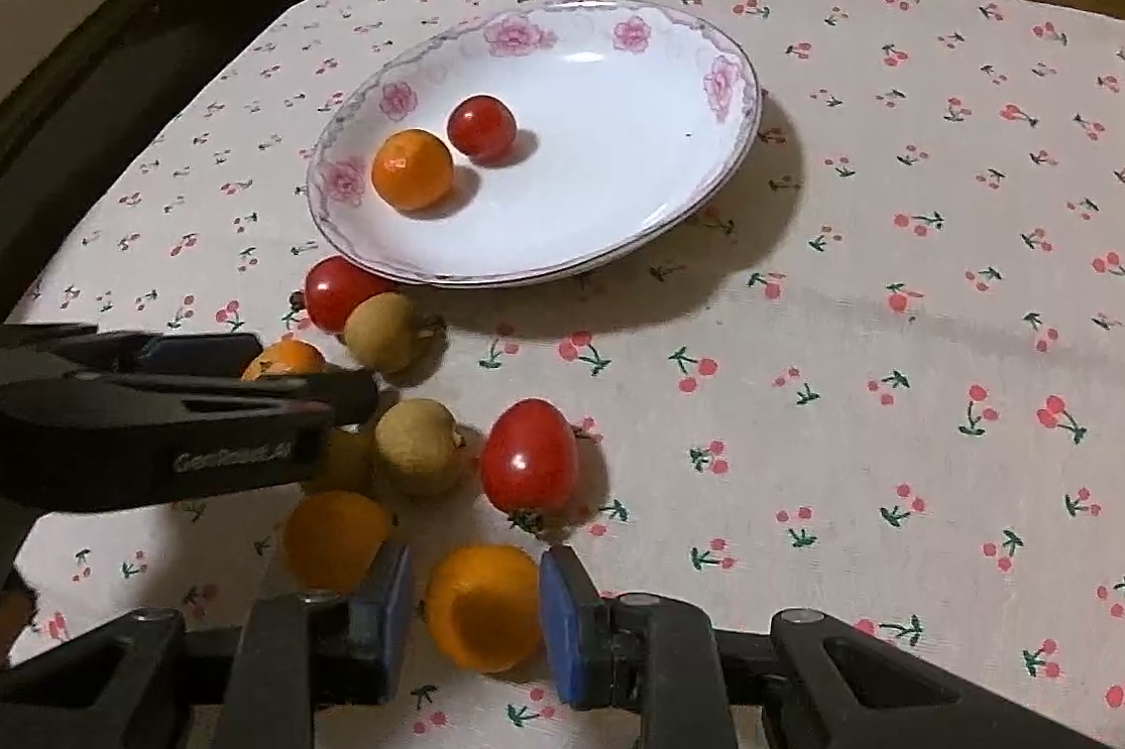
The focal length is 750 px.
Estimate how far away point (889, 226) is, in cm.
24.0
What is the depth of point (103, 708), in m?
0.064
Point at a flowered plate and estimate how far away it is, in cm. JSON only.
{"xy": [636, 104], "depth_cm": 30.7}
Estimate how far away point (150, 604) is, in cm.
24.9
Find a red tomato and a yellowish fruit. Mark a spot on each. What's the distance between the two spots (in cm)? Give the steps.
Red tomato: at (529, 454), depth ≈ 21.2 cm
Yellowish fruit: at (484, 586), depth ≈ 18.9 cm
Offset across the image ≈ 3.5 cm
Depth offset = 21.2 − 18.9 = 2.3 cm
Straight-line distance = √(offset across the image² + depth offset²) = √(3.5² + 2.3²) = 4.2 cm
